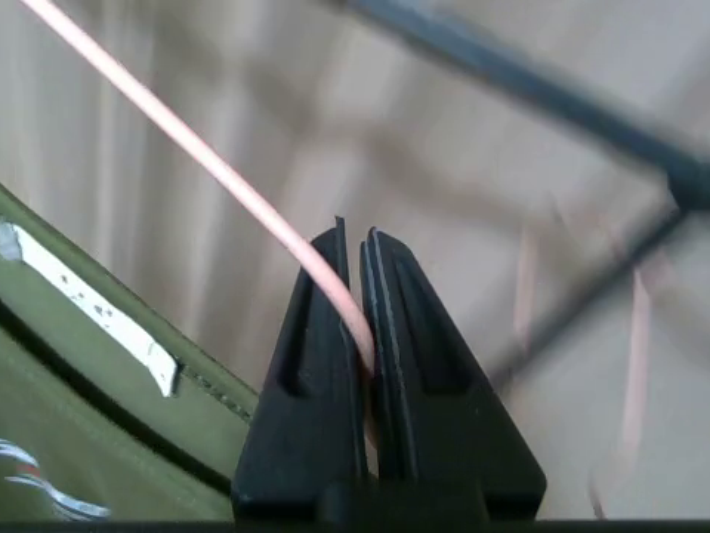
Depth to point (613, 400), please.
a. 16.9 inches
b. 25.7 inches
b
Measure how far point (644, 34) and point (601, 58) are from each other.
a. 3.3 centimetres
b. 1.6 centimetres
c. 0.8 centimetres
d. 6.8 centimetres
a
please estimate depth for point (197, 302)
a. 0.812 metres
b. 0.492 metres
a
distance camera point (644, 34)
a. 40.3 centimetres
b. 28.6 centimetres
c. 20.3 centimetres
a
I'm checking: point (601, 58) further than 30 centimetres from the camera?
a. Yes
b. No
a
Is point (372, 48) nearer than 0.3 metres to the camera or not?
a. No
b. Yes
a
